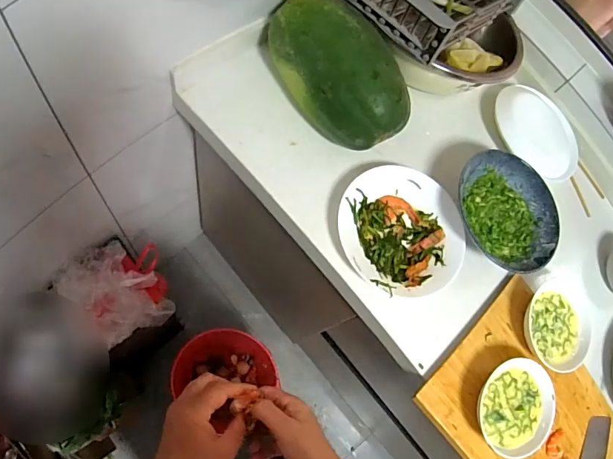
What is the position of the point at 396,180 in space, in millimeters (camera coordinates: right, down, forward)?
(139, -77, 697)

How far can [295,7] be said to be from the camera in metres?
0.658

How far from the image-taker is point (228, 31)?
2.269 ft

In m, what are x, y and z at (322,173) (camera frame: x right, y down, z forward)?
(0.025, -0.087, 0.703)

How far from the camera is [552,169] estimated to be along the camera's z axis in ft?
2.576

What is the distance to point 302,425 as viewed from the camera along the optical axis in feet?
1.397

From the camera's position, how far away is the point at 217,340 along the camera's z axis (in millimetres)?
1268

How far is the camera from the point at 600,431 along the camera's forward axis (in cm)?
65.8

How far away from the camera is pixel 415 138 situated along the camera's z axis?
0.758 metres

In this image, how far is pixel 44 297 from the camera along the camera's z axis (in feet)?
3.013

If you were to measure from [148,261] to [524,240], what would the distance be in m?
0.754

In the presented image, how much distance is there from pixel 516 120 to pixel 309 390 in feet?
3.583

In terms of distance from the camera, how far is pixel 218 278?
154.6cm

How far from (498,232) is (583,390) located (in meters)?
0.326

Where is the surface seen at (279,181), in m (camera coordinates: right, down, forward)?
(-0.039, -0.071, 0.678)
